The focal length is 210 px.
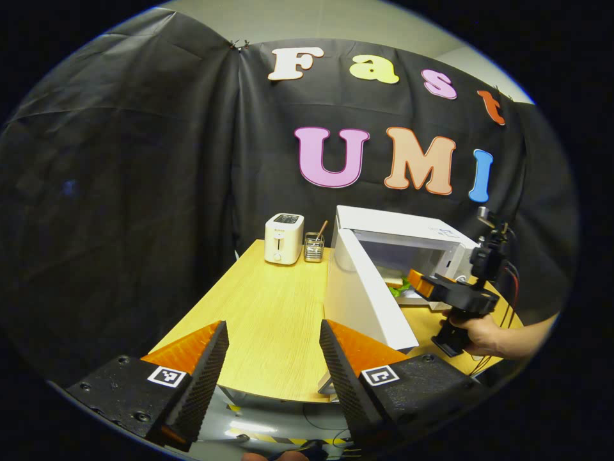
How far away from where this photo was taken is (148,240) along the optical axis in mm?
452

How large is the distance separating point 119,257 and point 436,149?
4.004 feet

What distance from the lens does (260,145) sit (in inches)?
32.22

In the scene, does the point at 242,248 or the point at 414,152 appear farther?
the point at 242,248

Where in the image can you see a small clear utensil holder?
(314, 246)

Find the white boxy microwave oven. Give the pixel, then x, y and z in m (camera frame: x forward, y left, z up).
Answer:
(408, 240), at (0.436, -0.238, -0.024)

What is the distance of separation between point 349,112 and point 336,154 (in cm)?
23.1

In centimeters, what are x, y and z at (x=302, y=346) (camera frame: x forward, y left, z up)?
(36.8, 0.0, -27.4)

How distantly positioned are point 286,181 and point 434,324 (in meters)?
0.82

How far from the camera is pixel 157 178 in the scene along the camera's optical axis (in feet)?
1.50

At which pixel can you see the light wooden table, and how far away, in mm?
(261, 320), 431 mm

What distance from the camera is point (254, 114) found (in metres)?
0.77

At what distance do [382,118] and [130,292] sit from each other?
1.15 m

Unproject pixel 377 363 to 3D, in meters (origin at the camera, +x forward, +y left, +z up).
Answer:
(0.084, -0.042, -0.080)

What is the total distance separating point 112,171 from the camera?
30.3 centimetres

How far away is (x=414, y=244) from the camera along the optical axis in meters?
0.44

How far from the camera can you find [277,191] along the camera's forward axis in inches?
34.98

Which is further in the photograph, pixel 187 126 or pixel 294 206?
pixel 294 206

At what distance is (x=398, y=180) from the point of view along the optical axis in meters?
0.79

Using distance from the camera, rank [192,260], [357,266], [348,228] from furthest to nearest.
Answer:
1. [192,260]
2. [348,228]
3. [357,266]
